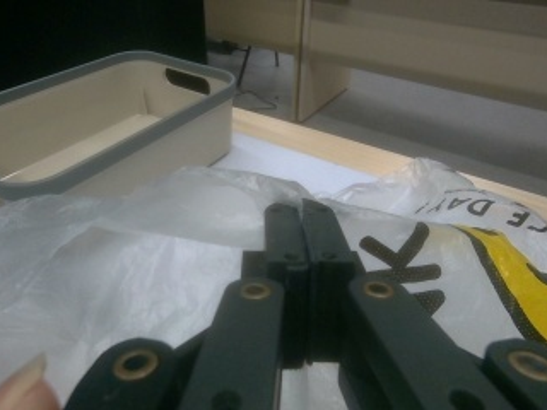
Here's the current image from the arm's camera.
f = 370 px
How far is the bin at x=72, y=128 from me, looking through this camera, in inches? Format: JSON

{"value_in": 18.1}

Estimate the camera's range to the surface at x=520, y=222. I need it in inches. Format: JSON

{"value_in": 13.2}

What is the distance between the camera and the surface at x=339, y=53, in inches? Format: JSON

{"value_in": 65.0}

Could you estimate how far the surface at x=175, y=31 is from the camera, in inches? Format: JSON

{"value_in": 49.6}

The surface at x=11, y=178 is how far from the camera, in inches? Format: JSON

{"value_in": 16.1}

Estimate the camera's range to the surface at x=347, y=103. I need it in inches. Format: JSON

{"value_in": 85.2}

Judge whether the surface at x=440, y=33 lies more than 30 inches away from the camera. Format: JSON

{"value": true}

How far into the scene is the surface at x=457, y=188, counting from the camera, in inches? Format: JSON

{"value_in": 14.6}

